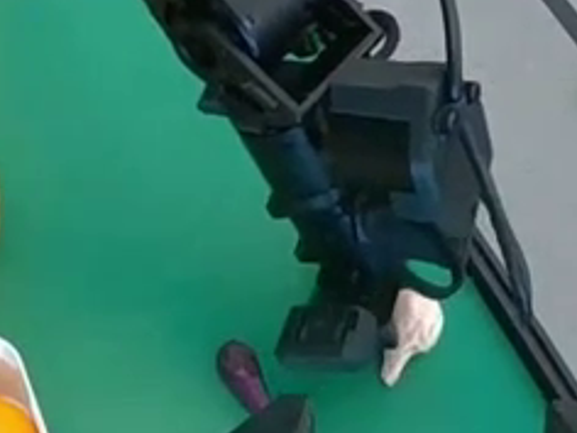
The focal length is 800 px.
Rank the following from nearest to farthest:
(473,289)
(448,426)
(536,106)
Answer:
(448,426)
(473,289)
(536,106)

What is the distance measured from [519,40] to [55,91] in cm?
159.3

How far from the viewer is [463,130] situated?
0.386 metres

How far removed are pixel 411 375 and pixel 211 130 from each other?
0.251m

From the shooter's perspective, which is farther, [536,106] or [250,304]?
[536,106]

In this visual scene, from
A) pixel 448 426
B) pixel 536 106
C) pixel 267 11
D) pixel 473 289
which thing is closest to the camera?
pixel 267 11

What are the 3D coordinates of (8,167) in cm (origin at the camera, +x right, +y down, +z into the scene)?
(-20.3, -3.4, 60.6)

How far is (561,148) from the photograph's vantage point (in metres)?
1.832

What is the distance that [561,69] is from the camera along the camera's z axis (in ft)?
6.445

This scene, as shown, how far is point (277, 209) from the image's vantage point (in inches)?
18.00

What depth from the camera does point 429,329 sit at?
506 millimetres

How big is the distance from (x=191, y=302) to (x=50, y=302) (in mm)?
95

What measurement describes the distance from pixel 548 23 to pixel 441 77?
72.41 inches

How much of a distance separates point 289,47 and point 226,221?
0.235 metres

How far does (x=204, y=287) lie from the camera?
0.574 metres

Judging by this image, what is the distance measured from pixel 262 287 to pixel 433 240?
193 mm

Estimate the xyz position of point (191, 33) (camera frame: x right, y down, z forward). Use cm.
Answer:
(-4.3, -8.3, 37.8)

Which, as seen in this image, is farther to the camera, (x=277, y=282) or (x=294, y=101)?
(x=277, y=282)

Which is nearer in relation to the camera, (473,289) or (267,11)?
(267,11)

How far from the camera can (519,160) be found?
179.3 cm

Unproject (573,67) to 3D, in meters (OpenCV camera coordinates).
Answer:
(0.719, -0.374, 1.977)

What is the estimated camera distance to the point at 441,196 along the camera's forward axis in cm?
38.3

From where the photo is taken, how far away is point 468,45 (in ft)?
6.442
